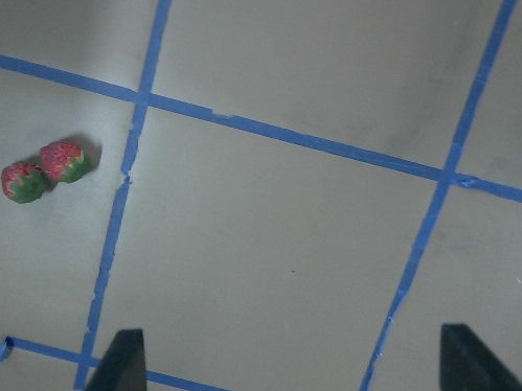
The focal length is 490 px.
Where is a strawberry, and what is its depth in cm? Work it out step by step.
Position in the image: (64, 159)
Edges: (44, 170), (83, 154)
Apparent span = sqrt((83 - 44)^2 + (170 - 154)^2) = 42 px
True span ≈ 3.0 cm
Depth = focal length * true span / apparent span = 490 * 3.0 / 42 = 35.0 cm
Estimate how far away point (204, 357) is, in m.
0.419
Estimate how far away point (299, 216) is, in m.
0.389
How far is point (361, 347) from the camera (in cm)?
41.3
